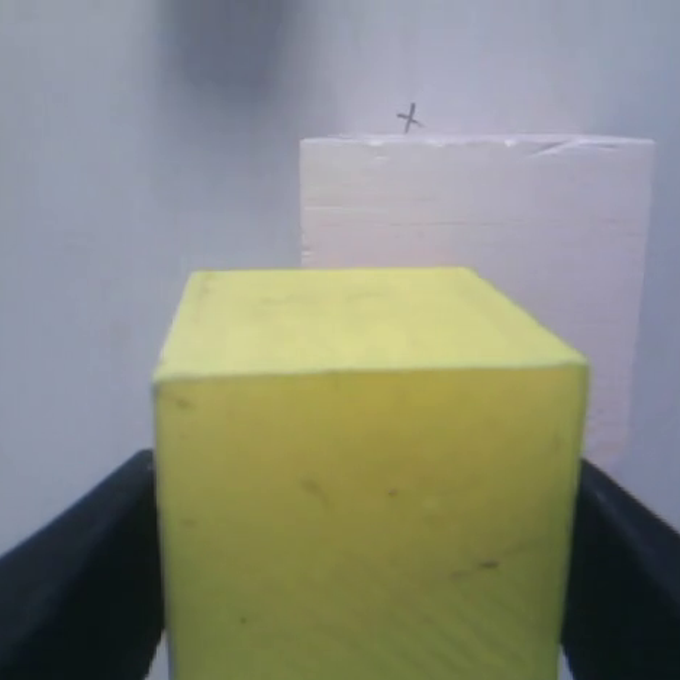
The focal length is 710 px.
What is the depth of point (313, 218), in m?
0.17
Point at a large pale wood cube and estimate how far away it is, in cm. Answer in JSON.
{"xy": [544, 213], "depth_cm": 16.3}
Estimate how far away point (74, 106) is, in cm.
25.2
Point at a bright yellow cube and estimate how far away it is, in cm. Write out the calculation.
Position in the image: (370, 428)
Edges: (158, 482), (576, 482)
Span in the image = 576 - 158 = 418 px
Real span ≈ 5.2 cm
Depth = focal length × real span / span in the image = 710 × 5.2 / 418 = 8.8 cm
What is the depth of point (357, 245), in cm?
16.9
